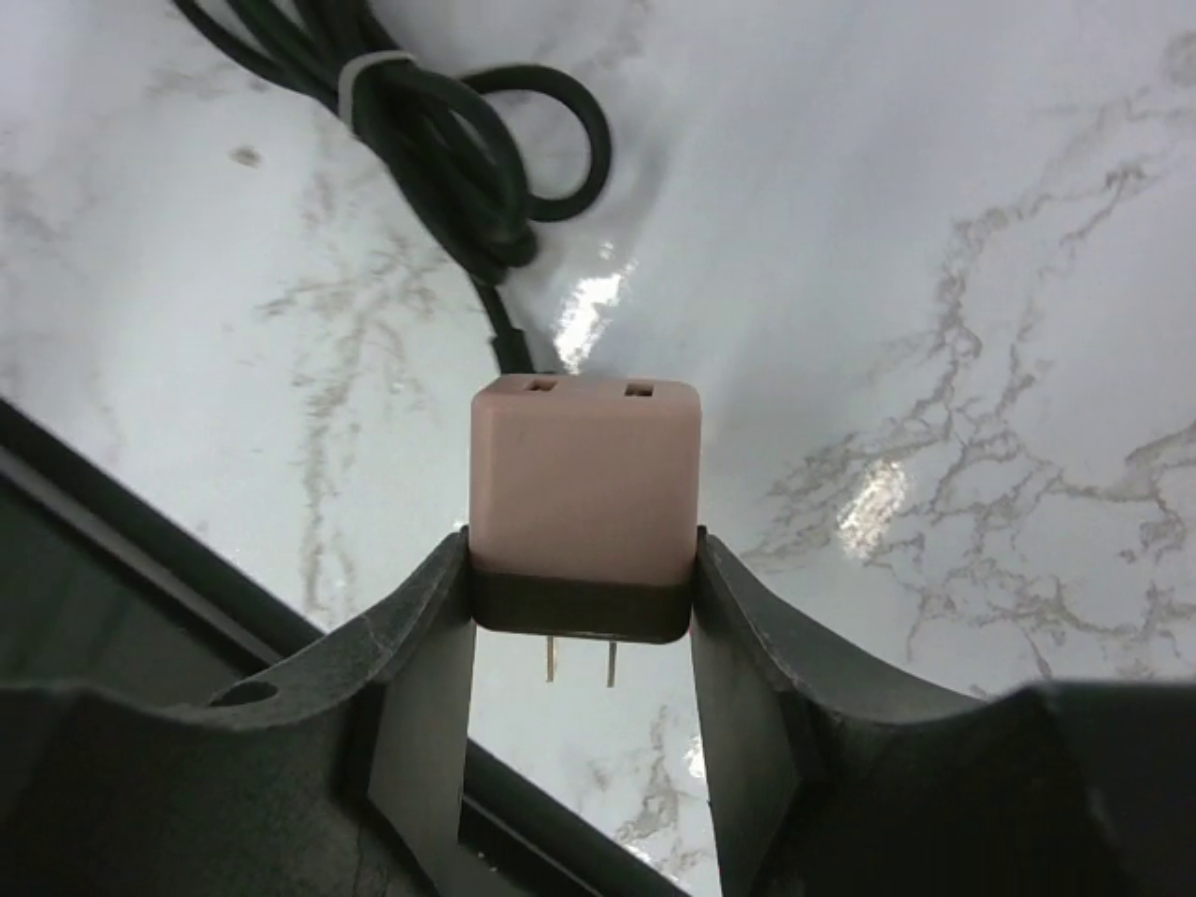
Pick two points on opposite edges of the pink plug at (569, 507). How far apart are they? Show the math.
Actual span ≈ 3.9 cm
Edge pixels: (469, 503), (696, 514)
Span in the image = √((696 - 469)² + (514 - 503)²) = 227 px
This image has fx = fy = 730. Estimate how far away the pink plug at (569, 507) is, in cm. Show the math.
Distance = focal length × actual span / span in the image = 730 × 3.9 / 227 = 12.5 cm
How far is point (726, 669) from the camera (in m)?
0.105
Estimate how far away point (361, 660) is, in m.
0.085
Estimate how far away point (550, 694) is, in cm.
24.9
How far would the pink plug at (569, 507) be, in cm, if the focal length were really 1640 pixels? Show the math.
Distance = focal length × actual span / span in the image = 1640 × 3.9 / 227 = 28.2 cm
